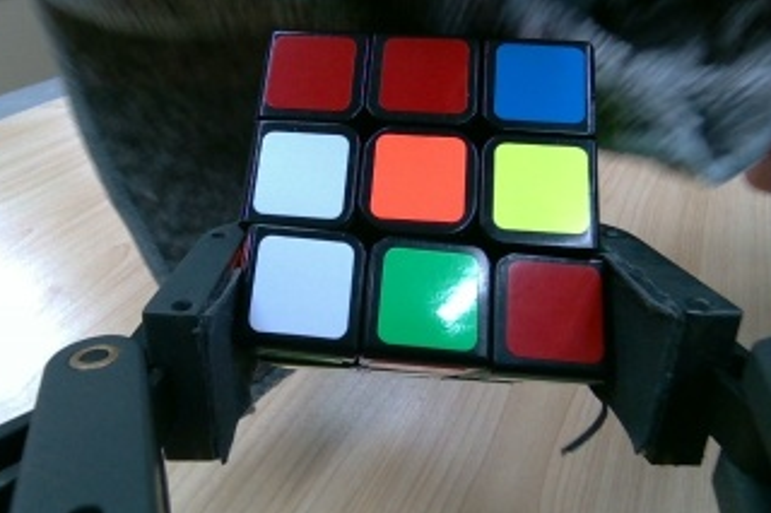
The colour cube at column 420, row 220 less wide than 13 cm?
Yes
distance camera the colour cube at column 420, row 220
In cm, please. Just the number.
8.9
